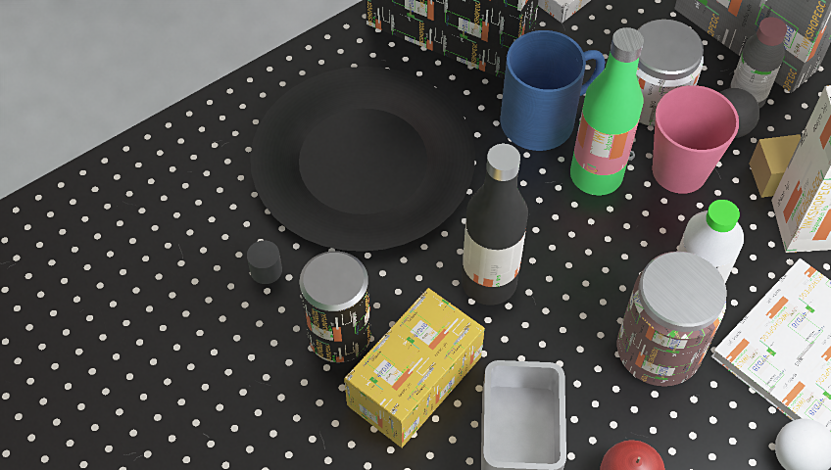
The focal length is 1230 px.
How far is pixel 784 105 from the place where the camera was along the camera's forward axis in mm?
1441

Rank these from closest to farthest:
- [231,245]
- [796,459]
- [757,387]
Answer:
[796,459] → [757,387] → [231,245]

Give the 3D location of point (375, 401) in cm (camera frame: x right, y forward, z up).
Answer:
(-3.8, 117.1, -15.9)

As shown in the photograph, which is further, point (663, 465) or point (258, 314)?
point (258, 314)

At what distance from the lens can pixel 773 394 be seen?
4.043ft

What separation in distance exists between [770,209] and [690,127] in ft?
0.415

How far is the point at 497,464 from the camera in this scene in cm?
115.4

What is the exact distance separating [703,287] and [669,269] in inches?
1.38

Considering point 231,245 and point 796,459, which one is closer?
point 796,459

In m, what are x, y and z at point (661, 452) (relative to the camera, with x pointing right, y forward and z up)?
(0.244, 1.217, -0.216)

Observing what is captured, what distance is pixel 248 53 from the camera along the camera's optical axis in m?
2.584

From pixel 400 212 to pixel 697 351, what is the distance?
35.9 centimetres

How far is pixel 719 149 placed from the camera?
1288 mm

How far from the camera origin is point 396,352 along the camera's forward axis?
1198 mm

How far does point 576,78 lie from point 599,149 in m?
0.083

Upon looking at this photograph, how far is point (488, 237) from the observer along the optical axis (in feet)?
3.890

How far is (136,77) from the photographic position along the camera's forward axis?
100.35 inches
